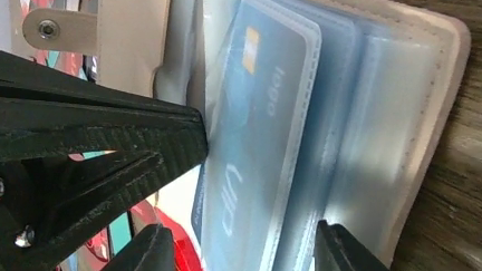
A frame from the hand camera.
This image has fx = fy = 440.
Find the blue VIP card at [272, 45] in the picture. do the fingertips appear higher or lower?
lower
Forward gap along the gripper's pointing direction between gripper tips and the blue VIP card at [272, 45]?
24 millimetres
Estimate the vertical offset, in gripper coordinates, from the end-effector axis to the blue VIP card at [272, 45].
up: 39 millimetres
